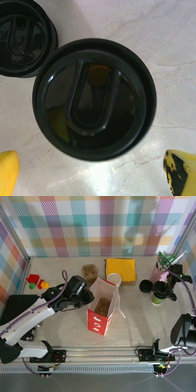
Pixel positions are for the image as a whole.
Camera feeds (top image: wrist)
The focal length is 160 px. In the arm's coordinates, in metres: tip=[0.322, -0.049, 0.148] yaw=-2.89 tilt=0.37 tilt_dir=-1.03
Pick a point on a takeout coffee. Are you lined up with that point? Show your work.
Takeout coffee: at (94, 98)
Where the gripper would land: (93, 148)
Gap right in the picture ~ 0.001 m
Gap up in the picture ~ 0.034 m
Picture right, in the arm's axes = (cos(yaw), sin(yaw)) = (cos(-2.89), sin(-2.89)) = (-0.969, -0.249)
Picture up, in the arm's axes = (-sin(yaw), cos(yaw)) = (0.249, -0.969)
Move = gap right * picture right + gap up * picture up = 0.001 * (-0.969, -0.249) + 0.034 * (0.249, -0.969) = (0.007, -0.033) m
Target = tip + move = (0.322, -0.049) + (0.007, -0.033) = (0.329, -0.082) m
Distance to move = sqrt(0.007**2 + (-0.033)**2) = 0.034 m
Lined up (within 0.02 m)? 0.034 >= 0.02, so no
